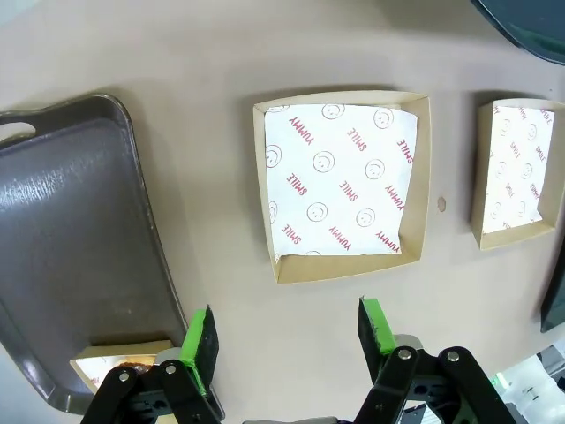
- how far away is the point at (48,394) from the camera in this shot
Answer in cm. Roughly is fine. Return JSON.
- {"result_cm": 33}
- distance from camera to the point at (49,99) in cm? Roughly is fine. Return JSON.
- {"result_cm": 20}
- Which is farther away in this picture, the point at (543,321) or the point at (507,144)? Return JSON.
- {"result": "point at (543,321)"}
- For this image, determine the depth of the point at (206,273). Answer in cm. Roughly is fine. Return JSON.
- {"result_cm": 28}
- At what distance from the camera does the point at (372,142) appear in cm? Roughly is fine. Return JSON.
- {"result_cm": 25}
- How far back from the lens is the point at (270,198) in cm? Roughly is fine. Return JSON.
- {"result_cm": 26}
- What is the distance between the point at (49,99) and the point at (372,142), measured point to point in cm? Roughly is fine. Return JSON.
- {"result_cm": 27}
